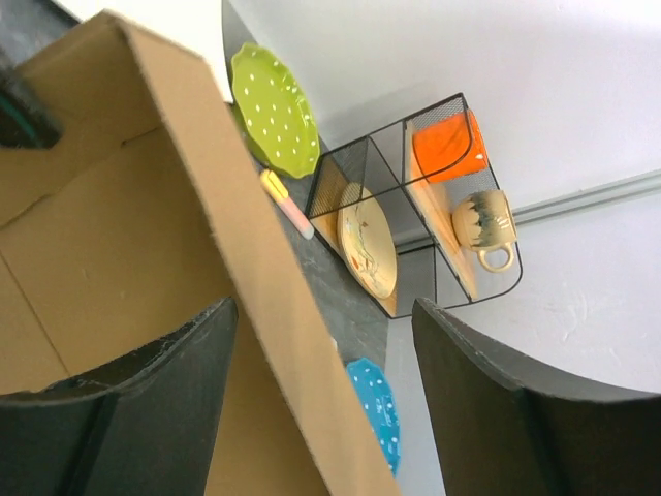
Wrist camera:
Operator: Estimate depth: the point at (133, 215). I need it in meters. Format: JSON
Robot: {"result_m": 0.221}
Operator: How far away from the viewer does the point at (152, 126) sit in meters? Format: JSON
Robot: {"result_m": 0.198}
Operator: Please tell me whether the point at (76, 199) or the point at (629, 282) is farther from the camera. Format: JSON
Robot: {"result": "point at (629, 282)"}
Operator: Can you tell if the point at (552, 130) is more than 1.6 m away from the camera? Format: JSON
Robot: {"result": false}
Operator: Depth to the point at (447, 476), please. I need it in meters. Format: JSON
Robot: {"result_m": 0.108}
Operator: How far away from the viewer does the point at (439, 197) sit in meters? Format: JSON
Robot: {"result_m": 0.645}
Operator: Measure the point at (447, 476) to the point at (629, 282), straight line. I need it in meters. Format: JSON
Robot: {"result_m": 0.674}
